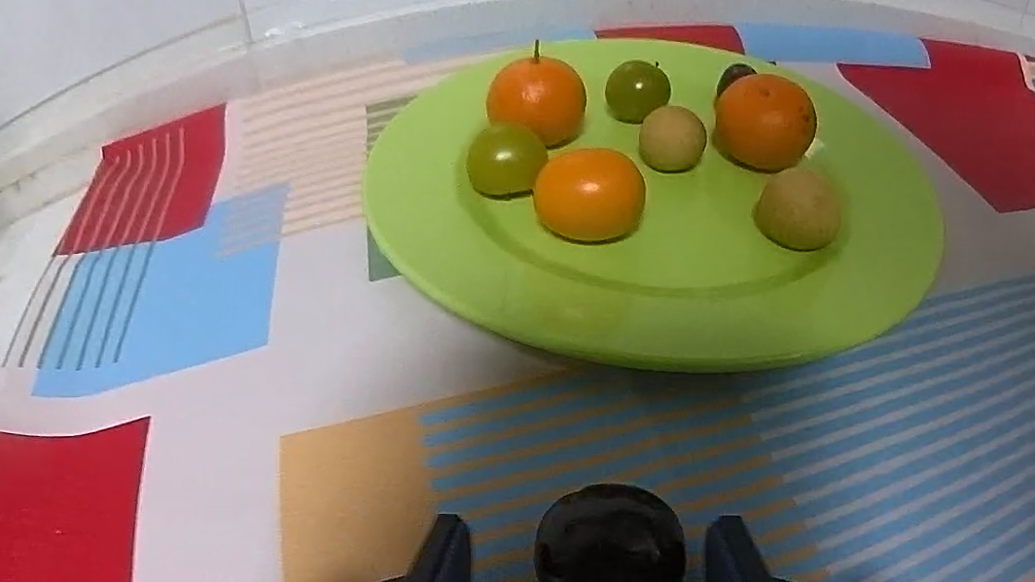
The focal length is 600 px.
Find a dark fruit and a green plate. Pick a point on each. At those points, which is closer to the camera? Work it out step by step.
Dark fruit: pixel (610, 562), depth: about 10.9 cm
Green plate: pixel (877, 292), depth: about 16.5 cm
Depths: 10.9 < 16.5
Answer: dark fruit
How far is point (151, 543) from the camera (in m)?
0.127
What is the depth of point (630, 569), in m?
0.109
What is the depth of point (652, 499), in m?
0.119
